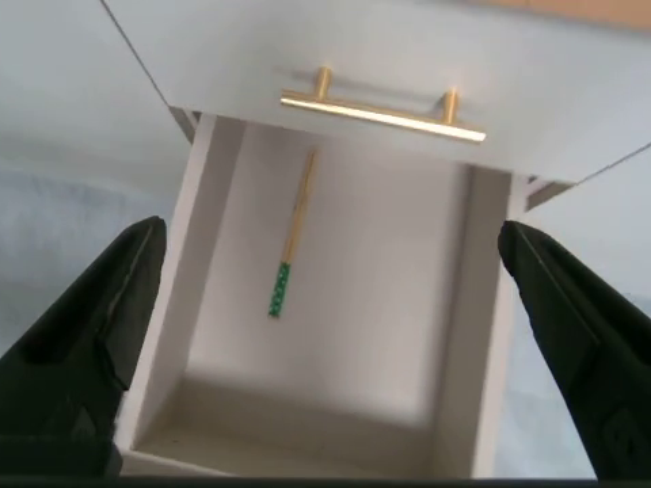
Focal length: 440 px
Q: Estimate the true distance between point <388, 338> and point <303, 285>.
(A) 3.0 inches
(B) 5.3 inches
A: B
Q: Report the point-to-point distance between point <285, 237> and point <547, 446>.
(A) 28.1 inches
(B) 17.8 inches
A: A
Q: what depth is point <303, 285> at
(A) 39.6 inches
(B) 23.9 inches
A: B
Q: What's the depth to point <92, 232>?
(A) 36.8 inches
(B) 73.6 inches
(C) 147.3 inches
(D) 294.8 inches
A: A
Q: Based on this photo, what's the distance between point <350, 450> and point <92, 232>?
(A) 28.2 inches
(B) 47.5 inches
A: A
Q: Does point <547, 446> appear closer to the camera than point <388, 338> in this picture?
(A) Yes
(B) No
A: B
